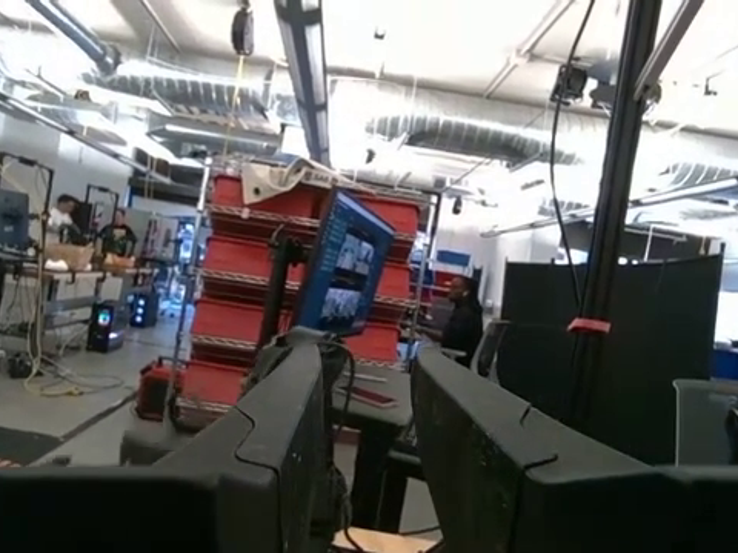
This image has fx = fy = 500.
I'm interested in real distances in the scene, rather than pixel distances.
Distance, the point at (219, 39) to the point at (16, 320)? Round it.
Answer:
About 283 cm.
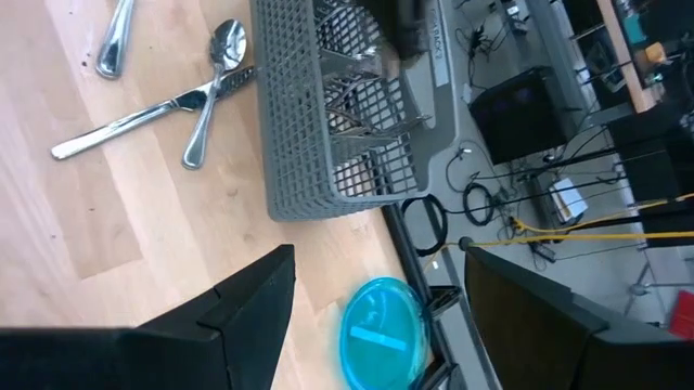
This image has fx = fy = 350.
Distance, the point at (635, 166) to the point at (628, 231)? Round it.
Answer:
About 69 cm.
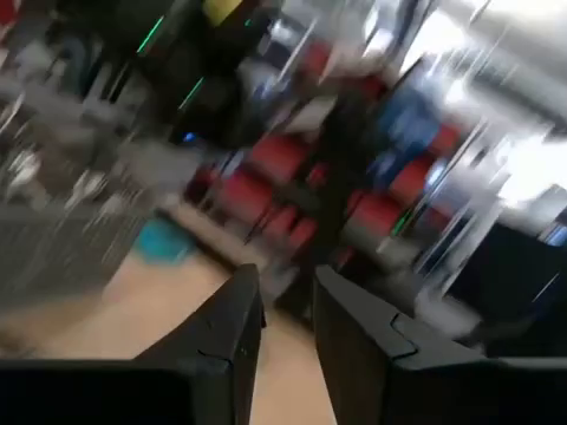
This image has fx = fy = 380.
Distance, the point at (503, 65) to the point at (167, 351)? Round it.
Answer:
About 398 cm.
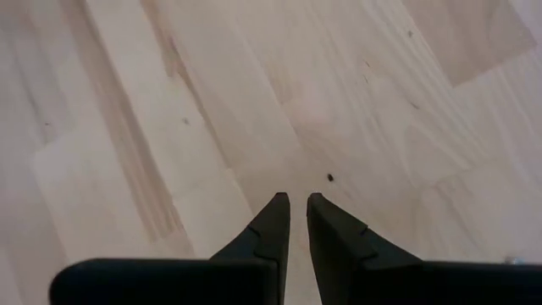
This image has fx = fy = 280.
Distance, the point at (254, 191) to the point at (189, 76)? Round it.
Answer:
About 9 cm.
